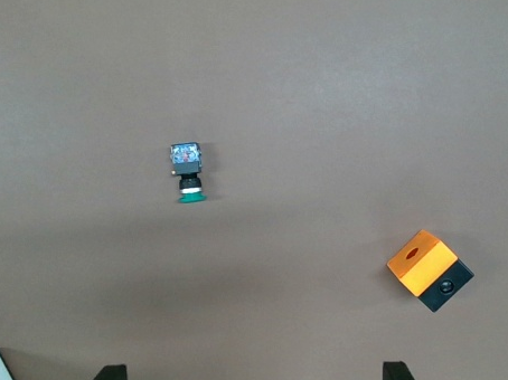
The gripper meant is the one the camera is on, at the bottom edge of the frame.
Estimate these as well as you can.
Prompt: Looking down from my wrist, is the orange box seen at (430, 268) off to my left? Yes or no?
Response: No.

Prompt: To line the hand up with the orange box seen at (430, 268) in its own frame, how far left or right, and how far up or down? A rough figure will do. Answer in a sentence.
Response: It's 8 inches to the right and 2 inches down in the gripper's frame.

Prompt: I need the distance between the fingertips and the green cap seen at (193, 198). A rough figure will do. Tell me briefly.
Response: 17 inches from the fingertips.

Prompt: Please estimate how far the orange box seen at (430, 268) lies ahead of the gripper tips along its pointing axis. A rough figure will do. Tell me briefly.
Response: Still 15 inches.

